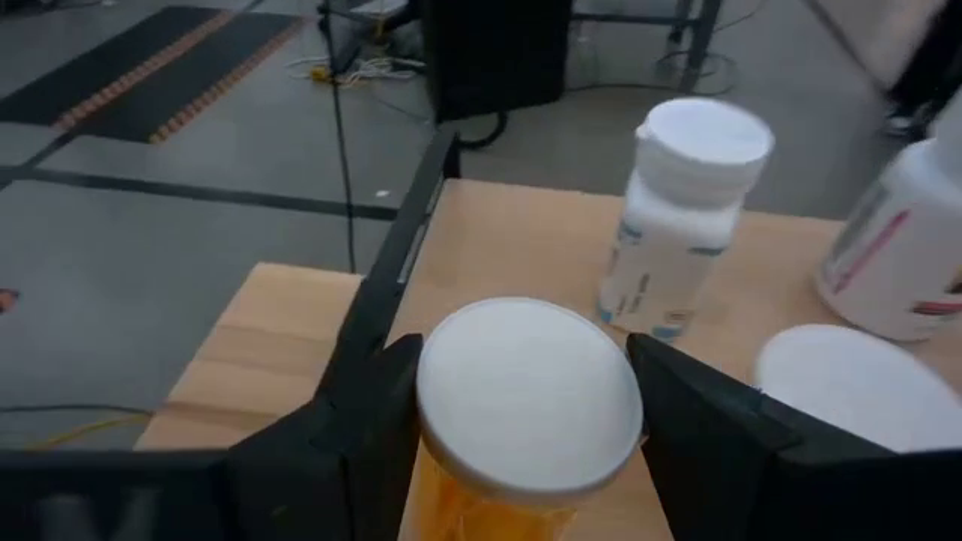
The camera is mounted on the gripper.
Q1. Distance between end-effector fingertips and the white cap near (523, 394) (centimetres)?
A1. About 1.9 centimetres.

